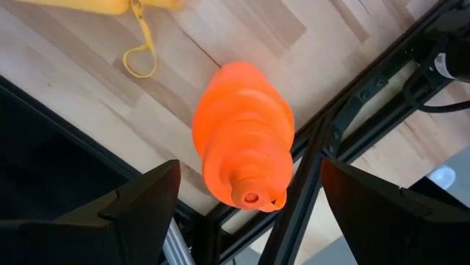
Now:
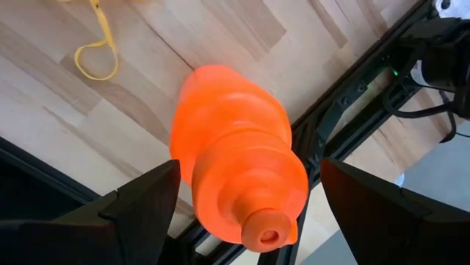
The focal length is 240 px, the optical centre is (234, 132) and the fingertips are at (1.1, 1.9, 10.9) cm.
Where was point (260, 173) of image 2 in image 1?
[251, 152]
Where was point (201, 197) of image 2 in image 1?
[207, 168]
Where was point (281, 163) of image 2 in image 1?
[269, 145]
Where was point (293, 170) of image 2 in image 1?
[279, 151]
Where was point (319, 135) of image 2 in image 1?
[336, 128]
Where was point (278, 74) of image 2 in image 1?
[298, 70]
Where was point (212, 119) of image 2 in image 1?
[224, 111]
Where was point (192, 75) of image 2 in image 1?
[218, 72]
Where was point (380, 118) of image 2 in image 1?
[404, 112]
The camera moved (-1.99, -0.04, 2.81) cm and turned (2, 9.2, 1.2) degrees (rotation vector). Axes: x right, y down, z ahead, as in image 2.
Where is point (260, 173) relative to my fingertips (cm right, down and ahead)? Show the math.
Same point in image 1: (251, 152)
Lens distortion: small
Without the rotation = (251, 152) rotated by (-2, -9.2, -1.2) degrees = (213, 161)
Disparity in x = 213 − 260 = -47 px
Pixels from centre = 213 − 234 = -21 px
Depth = (focal length × move right − pixels from centre × move ahead) / disparity = (240 × (-1.99) − (-21) × 2.81) / (-47) = (-477.6 − (-59.01)) / (-47) = -418.59 / (-47) = 8.9 cm
Right of the camera = (x − centre x) × depth / focal length = (260 − 234) × 8.9 / 240 = 1.0 cm
Down from the camera = (y − centre y) × depth / focal length = (173 − 132) × 8.9 / 240 = 1.5 cm
From the fingertips = (right, down, depth) − fingertips = (1.0, 1.5, 8.9) − (1.1, 1.9, 10.9) = (-0.1, -0.4, -2.0) cm
Between the fingers? maybe
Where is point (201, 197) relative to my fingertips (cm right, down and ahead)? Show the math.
Same point in image 1: (207, 168)
Lens distortion: small
Without the rotation = (207, 168) rotated by (-2, -9.2, -1.2) degrees = (168, 179)
Disparity in x = 168 − 201 = -33 px
Pixels from centre = 168 − 234 = -66 px
Depth = (focal length × move right − pixels from centre × move ahead) / disparity = (240 × (-1.99) − (-66) × 2.81) / (-33) = (-477.6 − (-185.46)) / (-33) = -292.14 / (-33) = 8.9 cm
Right of the camera = (x − centre x) × depth / focal length = (201 − 234) × 8.9 / 240 = -1.2 cm
Down from the camera = (y − centre y) × depth / focal length = (197 − 132) × 8.9 / 240 = 2.4 cm
From the fingertips = (right, down, depth) − fingertips = (-1.2, 2.4, 8.9) − (1.1, 1.9, 10.9) = (-2.3, 0.5, -2.0) cm
Between the fingers? maybe
